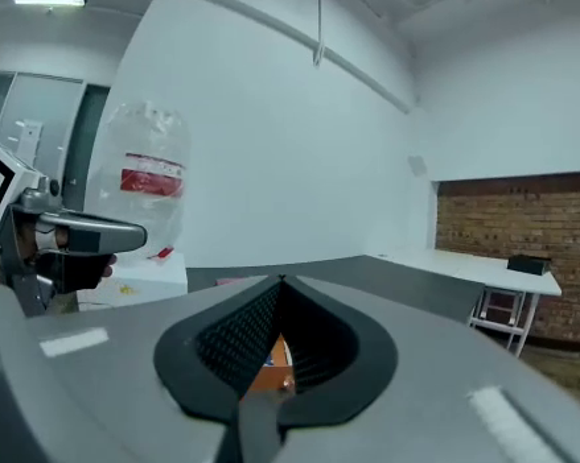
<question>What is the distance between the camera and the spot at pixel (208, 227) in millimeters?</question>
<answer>It's roughly 820mm from the lens.</answer>
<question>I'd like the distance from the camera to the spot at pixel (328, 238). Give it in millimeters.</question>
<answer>Roughly 1167mm from the viewpoint.</answer>
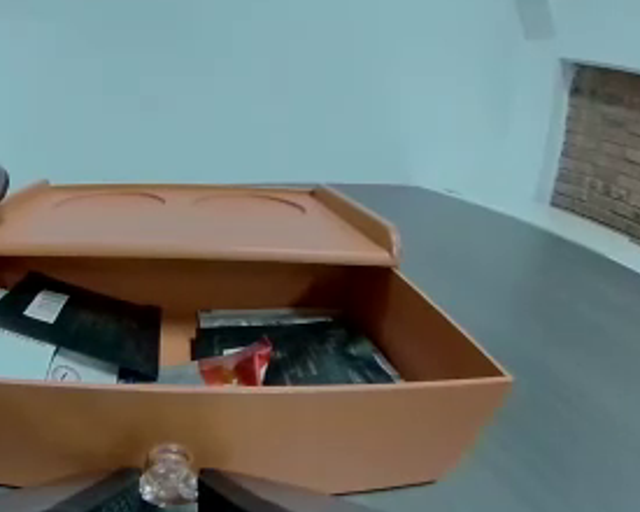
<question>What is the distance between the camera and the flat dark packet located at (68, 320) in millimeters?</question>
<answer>It's roughly 133mm from the lens.</answer>
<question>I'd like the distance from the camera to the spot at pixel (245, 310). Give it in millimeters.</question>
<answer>Roughly 206mm from the viewpoint.</answer>
